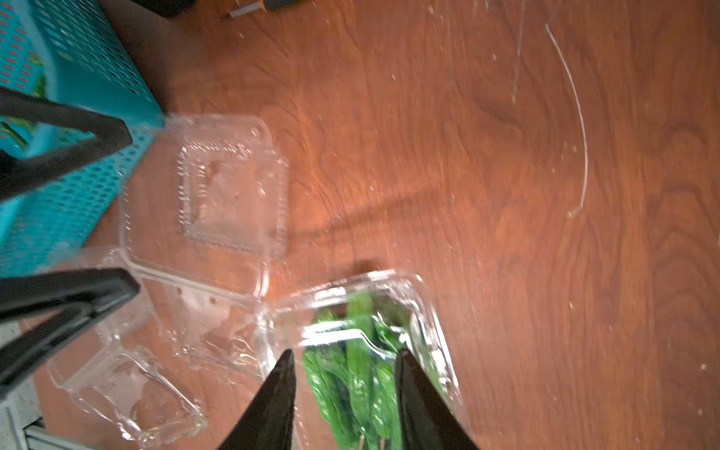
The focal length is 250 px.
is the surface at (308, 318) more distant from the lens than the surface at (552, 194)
Yes
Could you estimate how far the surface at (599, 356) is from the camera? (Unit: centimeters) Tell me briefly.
17.5 centimetres, roughly.
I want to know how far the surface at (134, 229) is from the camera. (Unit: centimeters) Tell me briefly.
About 32.2 centimetres from the camera.
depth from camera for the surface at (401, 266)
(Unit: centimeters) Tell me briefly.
Roughly 21.2 centimetres.
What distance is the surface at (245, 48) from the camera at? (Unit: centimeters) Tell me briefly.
Roughly 23.8 centimetres from the viewpoint.
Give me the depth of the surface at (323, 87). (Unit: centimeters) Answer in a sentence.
The camera is 21.7 centimetres from the surface at (323, 87).
